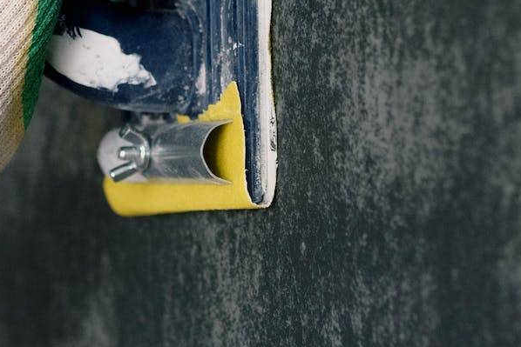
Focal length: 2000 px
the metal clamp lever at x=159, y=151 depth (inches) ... 24
